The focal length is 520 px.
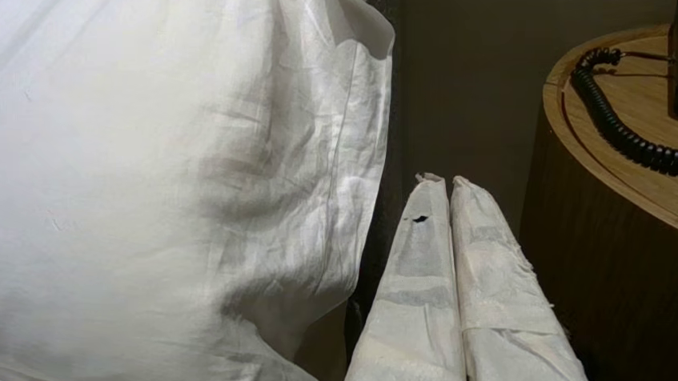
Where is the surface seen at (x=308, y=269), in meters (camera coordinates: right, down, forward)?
(-0.017, 0.049, 0.327)

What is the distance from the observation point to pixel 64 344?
0.255 m

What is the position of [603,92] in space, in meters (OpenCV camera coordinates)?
(0.235, -0.088, 0.442)

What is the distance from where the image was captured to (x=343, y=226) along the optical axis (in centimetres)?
38.1

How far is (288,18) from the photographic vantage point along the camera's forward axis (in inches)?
15.82

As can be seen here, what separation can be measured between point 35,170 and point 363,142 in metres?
0.215

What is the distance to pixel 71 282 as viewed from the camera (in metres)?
0.259

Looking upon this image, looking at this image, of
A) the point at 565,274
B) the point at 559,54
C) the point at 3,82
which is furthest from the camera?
the point at 559,54

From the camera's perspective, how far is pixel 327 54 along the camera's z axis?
1.343ft

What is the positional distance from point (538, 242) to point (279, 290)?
0.831 feet

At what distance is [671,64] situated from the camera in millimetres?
452

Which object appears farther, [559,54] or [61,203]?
[559,54]

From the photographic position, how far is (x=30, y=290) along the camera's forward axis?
0.259 meters

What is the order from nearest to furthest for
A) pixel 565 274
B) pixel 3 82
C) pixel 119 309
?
pixel 119 309 < pixel 3 82 < pixel 565 274

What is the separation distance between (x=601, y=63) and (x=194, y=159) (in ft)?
1.224

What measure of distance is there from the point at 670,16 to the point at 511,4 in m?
0.201

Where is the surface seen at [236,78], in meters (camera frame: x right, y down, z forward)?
(-0.062, -0.070, 0.341)

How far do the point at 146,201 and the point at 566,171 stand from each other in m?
0.287

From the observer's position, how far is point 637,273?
33.5 cm

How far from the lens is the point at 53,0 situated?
364 millimetres

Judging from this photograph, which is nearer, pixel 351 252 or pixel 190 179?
pixel 190 179

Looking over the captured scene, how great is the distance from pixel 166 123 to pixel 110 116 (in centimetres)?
2.9

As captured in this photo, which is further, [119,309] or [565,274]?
[565,274]
